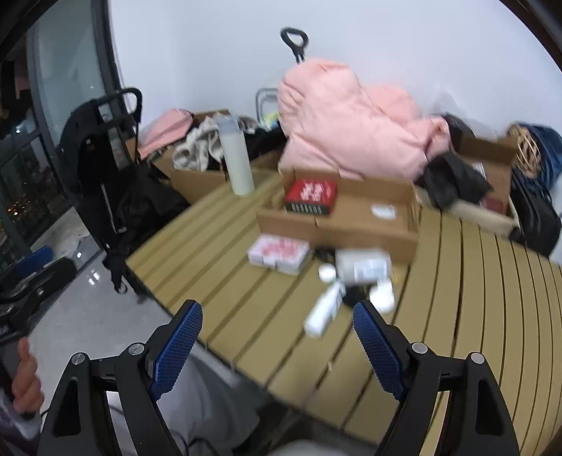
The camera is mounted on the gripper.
Question: Where in the image can you see a small white bottle? Answer NOT_FOUND if you can't see it.
Answer: (324, 311)

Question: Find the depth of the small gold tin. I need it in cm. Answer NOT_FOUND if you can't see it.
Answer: NOT_FOUND

Question: Give the pixel coordinates of a slatted wooden table. Answer NOT_FOUND if you can't see it.
Answer: (467, 286)

Question: Locate the pink-and-white packet and estimate the distance from the camera (cm). Answer NOT_FOUND if you can't see it.
Answer: (278, 252), 42.0 centimeters

Question: For this image, is the pink puffy coat less than 30 centimeters away from the camera? Yes or no? Answer NOT_FOUND if you can't see it.
Answer: No.

